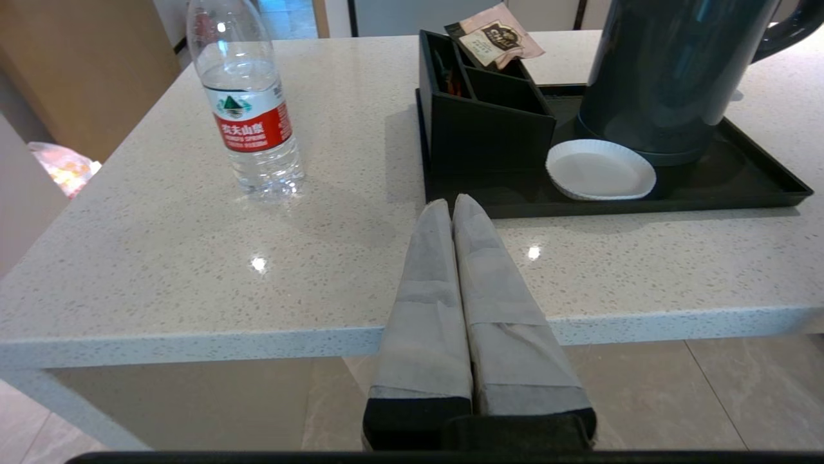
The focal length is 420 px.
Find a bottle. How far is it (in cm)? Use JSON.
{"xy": [227, 37], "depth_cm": 30.7}
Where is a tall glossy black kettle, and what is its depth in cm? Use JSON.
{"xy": [679, 47], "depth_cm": 36.5}
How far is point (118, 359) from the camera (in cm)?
32.8
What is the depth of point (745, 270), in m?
0.336
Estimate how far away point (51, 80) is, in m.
1.752
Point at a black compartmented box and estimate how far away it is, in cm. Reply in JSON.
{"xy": [493, 126], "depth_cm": 39.0}
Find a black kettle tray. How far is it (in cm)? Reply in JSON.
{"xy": [736, 179], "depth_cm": 41.5}
